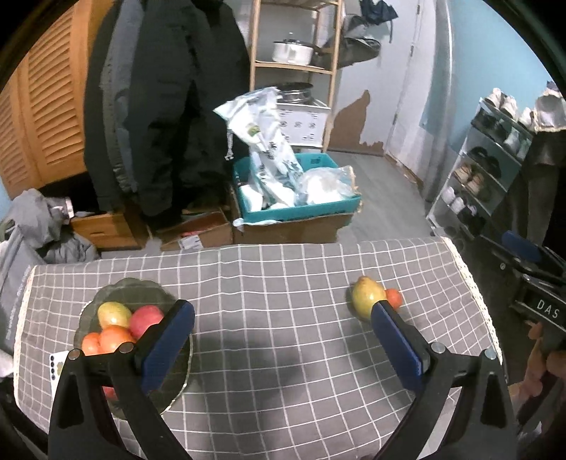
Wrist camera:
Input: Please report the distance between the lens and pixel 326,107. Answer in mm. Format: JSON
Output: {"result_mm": 661}
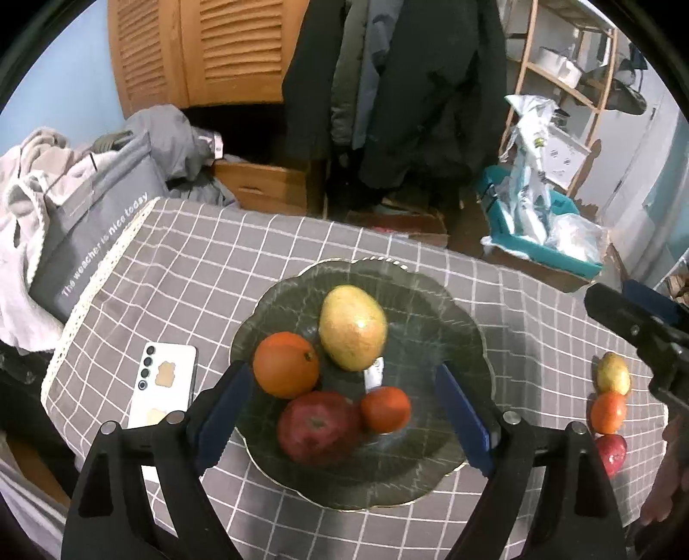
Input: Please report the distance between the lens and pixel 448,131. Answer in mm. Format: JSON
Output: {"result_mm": 474}
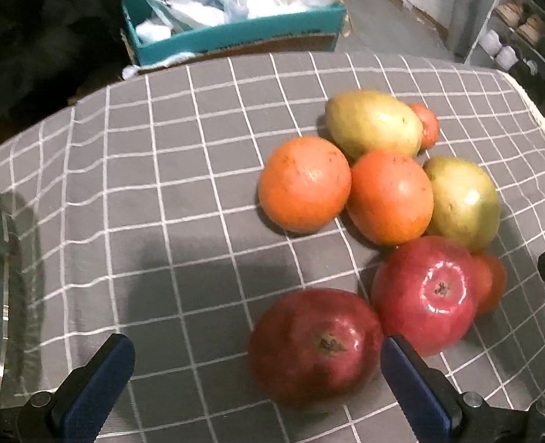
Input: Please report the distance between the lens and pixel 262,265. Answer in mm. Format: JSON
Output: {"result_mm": 194}
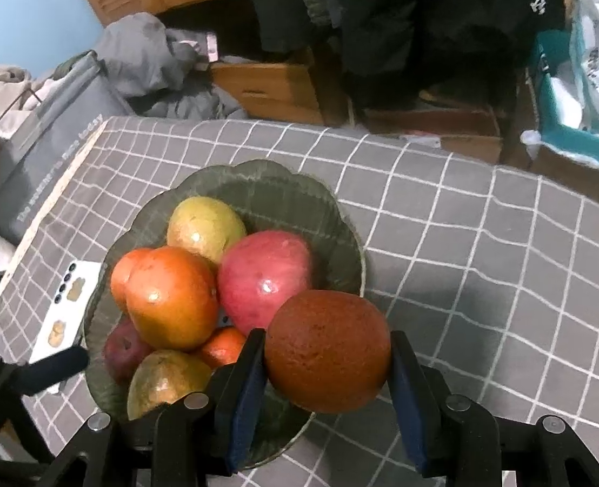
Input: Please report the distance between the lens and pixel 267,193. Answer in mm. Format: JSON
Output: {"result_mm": 288}
